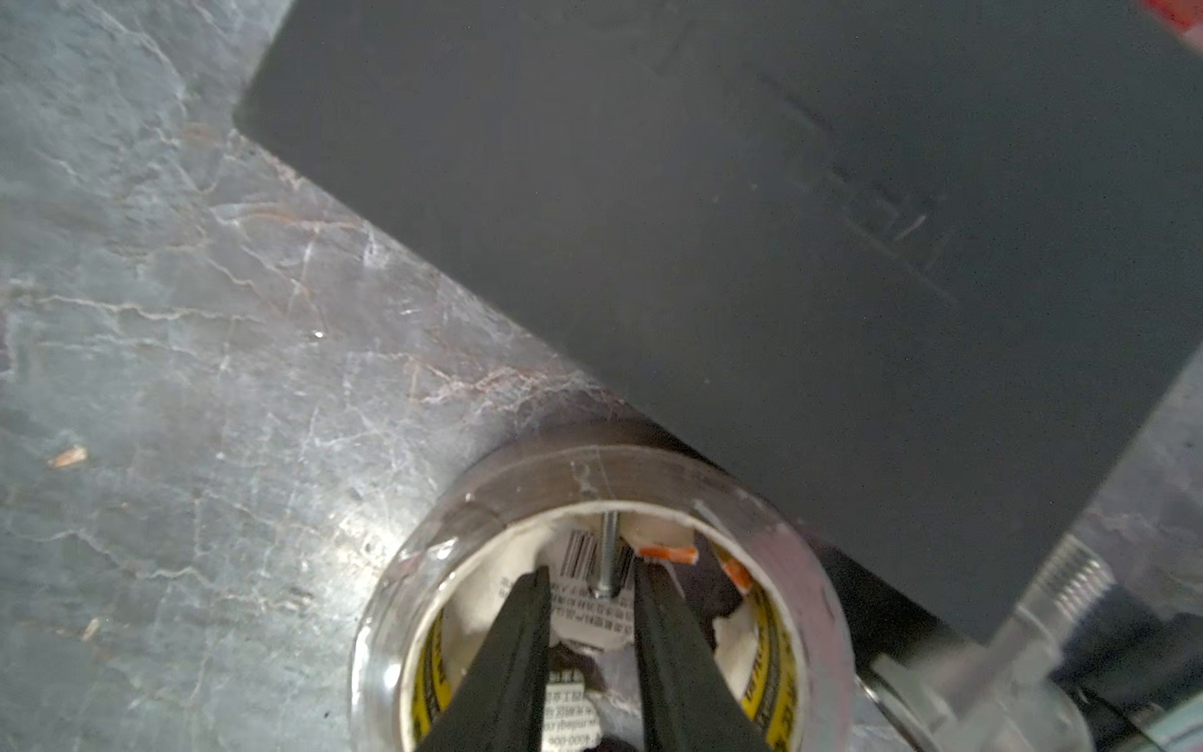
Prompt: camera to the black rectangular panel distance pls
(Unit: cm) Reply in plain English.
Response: Close to 7.7 cm.

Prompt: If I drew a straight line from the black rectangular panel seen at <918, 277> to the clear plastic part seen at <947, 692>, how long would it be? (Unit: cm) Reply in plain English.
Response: Somewhere around 7.5 cm.

